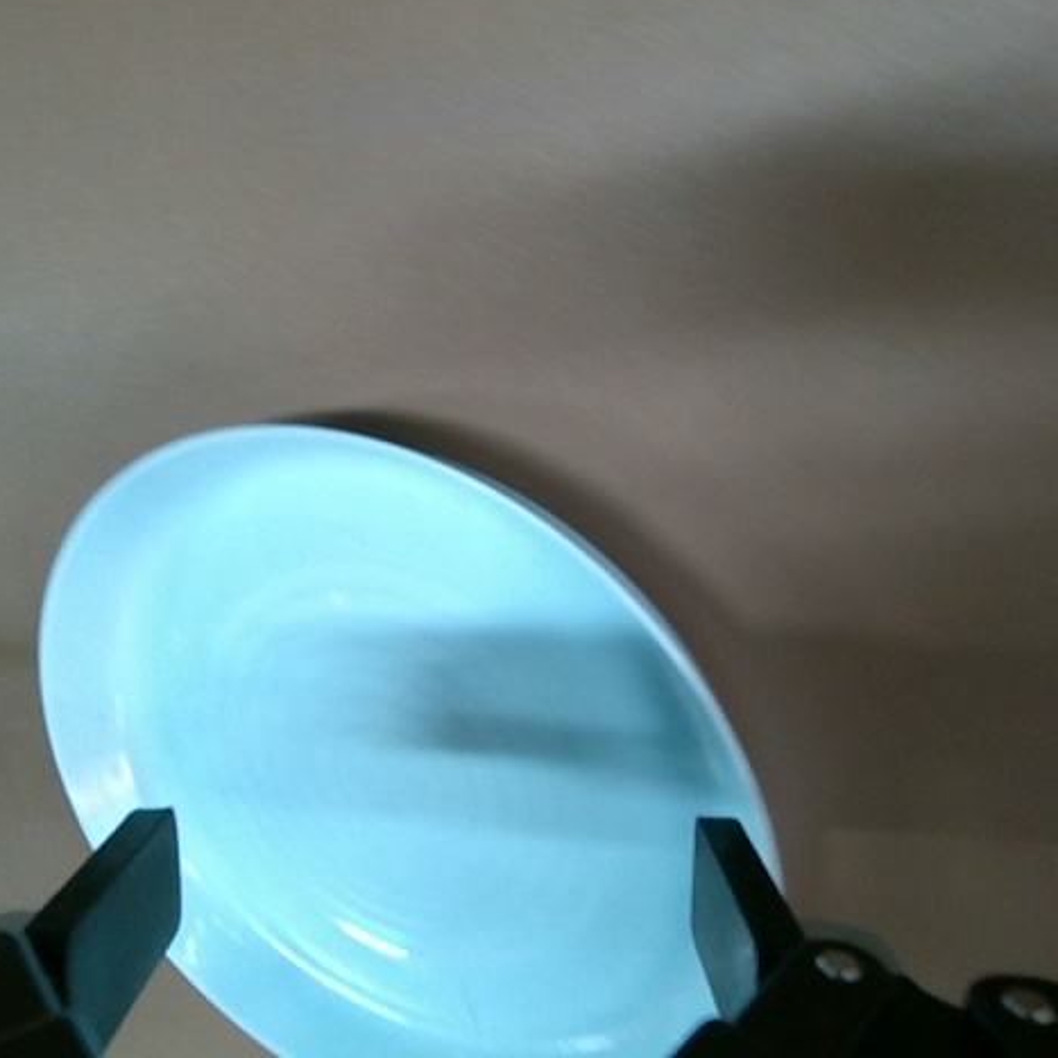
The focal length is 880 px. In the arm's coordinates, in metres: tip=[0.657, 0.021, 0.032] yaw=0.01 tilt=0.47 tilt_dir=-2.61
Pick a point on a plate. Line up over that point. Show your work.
Plate: pixel (433, 746)
Spot straight below the gripper: (505, 751)
Offset right in the image ≈ -0.017 m
Offset up in the image ≈ -0.004 m
Image right, in the arm's axes = (cos(yaw), sin(yaw)) = (cos(0.01), sin(0.01)) = (1.000, 0.010)
Image up, in the arm's axes = (-sin(yaw), cos(yaw)) = (-0.010, 1.000)
Move = offset right · image right + offset up · image up = -0.017 · (1.000, 0.010) + (-0.004) · (-0.010, 1.000) = (-0.017, -0.004) m
Target = tip + move = (0.657, 0.021) + (-0.017, -0.004) = (0.640, 0.017) m
Length of the move = √((-0.017)² + (-0.004)²) = 0.017 m
Lined up before moving (within 0.02 m)? 0.017 < 0.02, so yes
